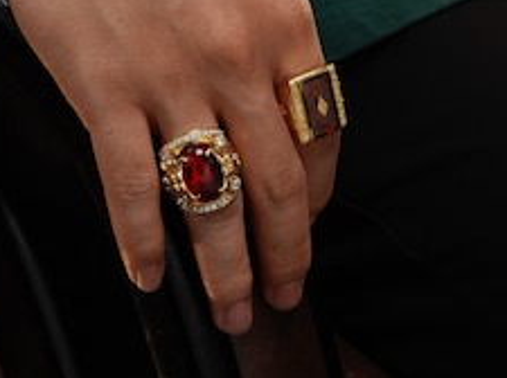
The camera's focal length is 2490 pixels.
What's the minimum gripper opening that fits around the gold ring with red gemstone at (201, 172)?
Around 2.4 cm
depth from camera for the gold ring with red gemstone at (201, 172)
Around 75.1 cm
